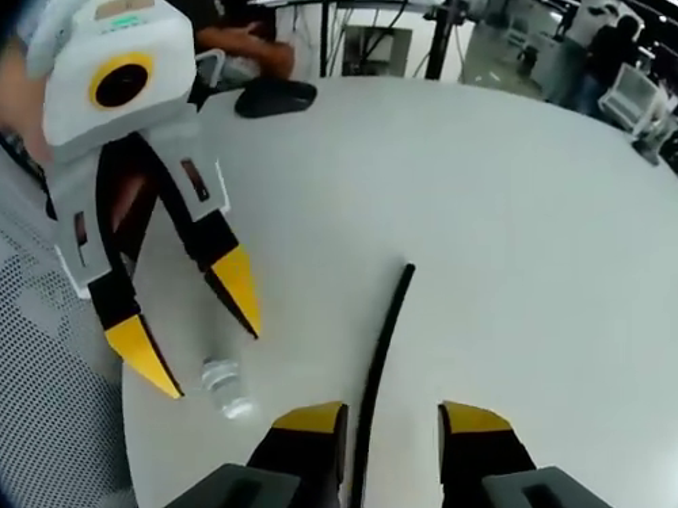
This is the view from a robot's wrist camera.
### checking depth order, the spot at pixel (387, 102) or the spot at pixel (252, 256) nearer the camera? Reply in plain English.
Of the spot at pixel (387, 102) and the spot at pixel (252, 256), the one in front from the camera's view is the spot at pixel (252, 256).

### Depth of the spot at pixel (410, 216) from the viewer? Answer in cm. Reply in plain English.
The camera sees the spot at pixel (410, 216) at a depth of 21.4 centimeters.

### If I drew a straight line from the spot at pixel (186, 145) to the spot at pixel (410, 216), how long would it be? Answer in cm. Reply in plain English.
A straight line from the spot at pixel (186, 145) to the spot at pixel (410, 216) would be 16.3 centimeters long.

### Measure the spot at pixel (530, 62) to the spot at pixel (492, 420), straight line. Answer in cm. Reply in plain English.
Taking depth into account, the spot at pixel (530, 62) and the spot at pixel (492, 420) are 441.4 centimeters apart.

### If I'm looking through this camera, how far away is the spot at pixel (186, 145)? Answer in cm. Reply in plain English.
The distance between the camera and the spot at pixel (186, 145) comes out to 12.8 centimeters.

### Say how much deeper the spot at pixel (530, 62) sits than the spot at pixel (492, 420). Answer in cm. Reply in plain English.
Seen from the camera, the spot at pixel (530, 62) lies further off than the spot at pixel (492, 420) by about 250.7 centimeters.

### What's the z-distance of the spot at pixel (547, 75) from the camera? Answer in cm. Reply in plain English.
The spot at pixel (547, 75) is at a depth of 223.9 centimeters.

